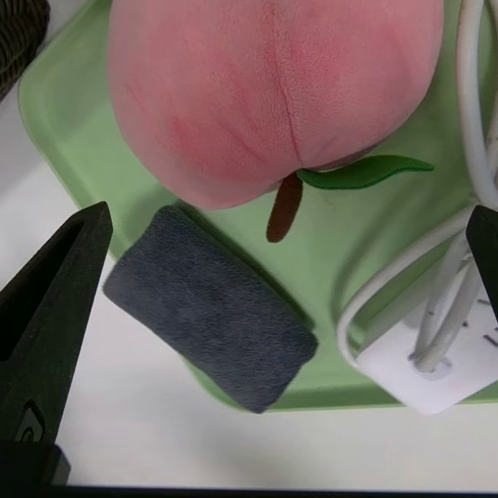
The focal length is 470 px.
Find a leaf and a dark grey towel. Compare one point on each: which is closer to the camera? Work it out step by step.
Leaf: at (357, 176), depth ≈ 16.7 cm
Dark grey towel: at (181, 284), depth ≈ 25.3 cm
Depths: 16.7 < 25.3
Closer: leaf
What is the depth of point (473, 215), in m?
0.12
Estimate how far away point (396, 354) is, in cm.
22.2
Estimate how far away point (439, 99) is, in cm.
18.7
